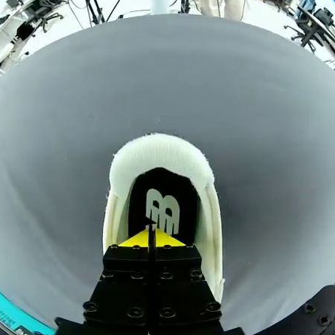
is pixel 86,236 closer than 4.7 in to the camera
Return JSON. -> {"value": false}
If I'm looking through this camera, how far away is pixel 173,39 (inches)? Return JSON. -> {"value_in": 8.0}
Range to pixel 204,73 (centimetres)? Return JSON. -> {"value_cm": 19.3}
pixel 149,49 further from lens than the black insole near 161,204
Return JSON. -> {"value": true}
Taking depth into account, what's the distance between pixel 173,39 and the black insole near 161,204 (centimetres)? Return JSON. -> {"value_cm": 25.7}
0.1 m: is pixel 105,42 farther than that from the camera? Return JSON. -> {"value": true}
